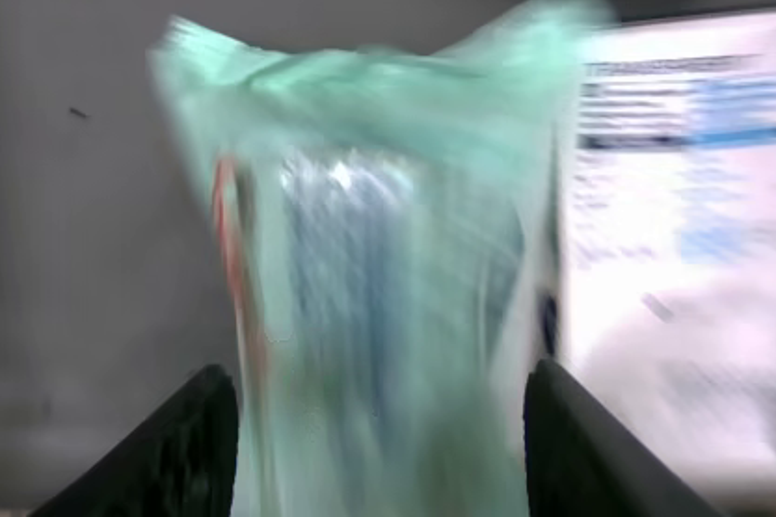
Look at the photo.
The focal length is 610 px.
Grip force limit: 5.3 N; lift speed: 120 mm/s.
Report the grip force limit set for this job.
The grip force limit is 5.3 N.

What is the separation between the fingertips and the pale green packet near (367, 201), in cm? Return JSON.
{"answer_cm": 4.6}

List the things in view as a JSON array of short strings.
["translucent green plastic bag", "white printed packet or sheet", "two black gripper fingers", "dark grey surface"]

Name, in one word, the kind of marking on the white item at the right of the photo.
Text

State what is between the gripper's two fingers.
A translucent plastic bag with something inside it is between the fingers.

